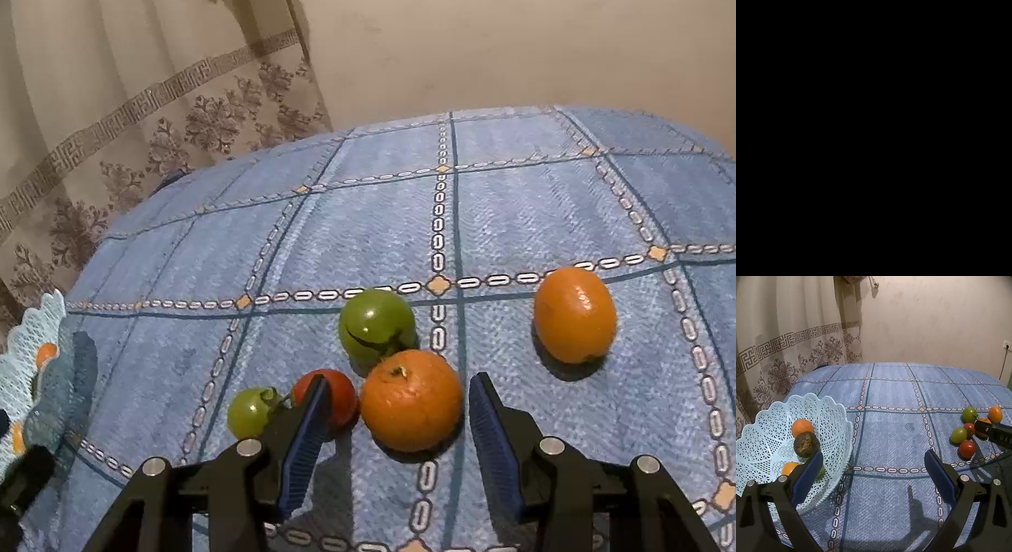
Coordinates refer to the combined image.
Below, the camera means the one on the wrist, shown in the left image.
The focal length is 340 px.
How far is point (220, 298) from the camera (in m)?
0.212
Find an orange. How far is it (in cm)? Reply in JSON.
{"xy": [411, 416], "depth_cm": 10.9}
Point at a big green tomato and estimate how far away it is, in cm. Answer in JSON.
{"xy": [376, 325], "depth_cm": 13.7}
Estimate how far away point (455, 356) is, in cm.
14.9
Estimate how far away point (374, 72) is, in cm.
83.6
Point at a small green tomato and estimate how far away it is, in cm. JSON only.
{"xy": [250, 412], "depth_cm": 12.4}
